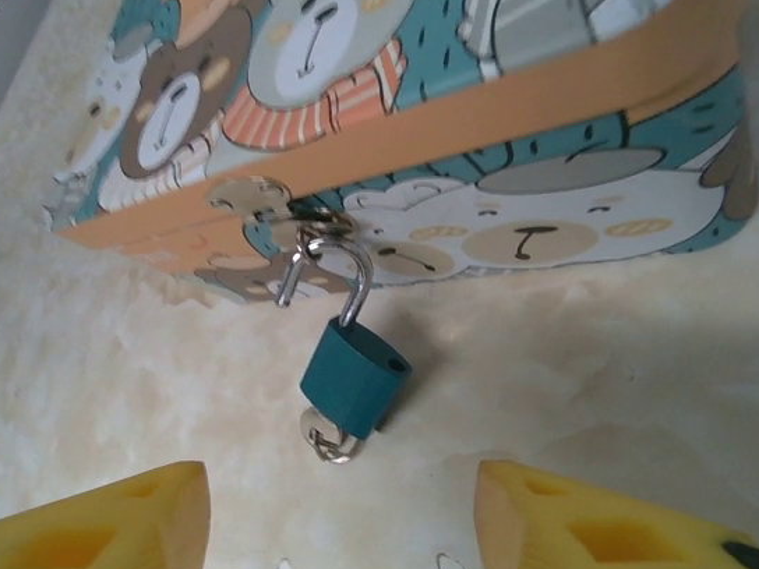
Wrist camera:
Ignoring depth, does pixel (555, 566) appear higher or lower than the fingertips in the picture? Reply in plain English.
In the picture, pixel (555, 566) appears lower than the fingertips.
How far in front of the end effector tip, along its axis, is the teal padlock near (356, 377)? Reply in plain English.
The along-axis distance from the fingertips to the teal padlock near (356, 377) works out to 1.8 in.
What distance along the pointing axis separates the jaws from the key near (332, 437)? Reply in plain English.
In the gripper's forward direction, the gap from the tips to the key near (332, 437) measures 2.1 in.
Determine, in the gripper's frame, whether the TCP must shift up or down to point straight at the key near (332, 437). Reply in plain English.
In gripper coordinates, pointing straight at the key near (332, 437) requires the gripper to move down.
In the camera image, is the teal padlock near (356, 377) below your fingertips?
No.
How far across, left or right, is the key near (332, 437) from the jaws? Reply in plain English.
Compared with the fingertips, the key near (332, 437) sits off to the side by 0.1 in left.
